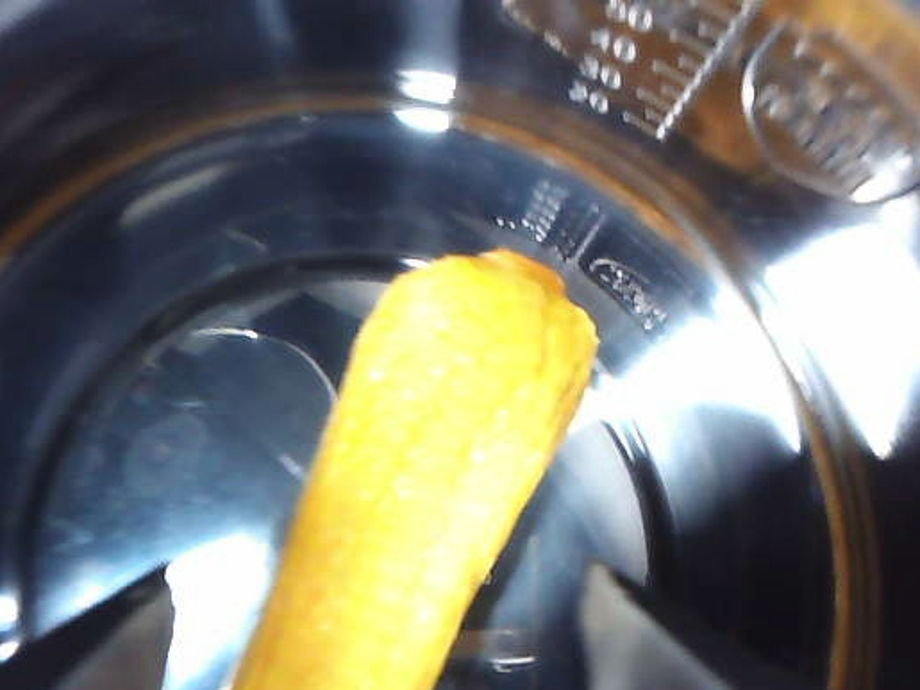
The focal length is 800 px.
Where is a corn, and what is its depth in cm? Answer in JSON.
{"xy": [397, 571], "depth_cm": 12.2}
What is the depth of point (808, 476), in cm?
14.2
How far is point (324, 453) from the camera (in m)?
0.130
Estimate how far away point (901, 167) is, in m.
0.112
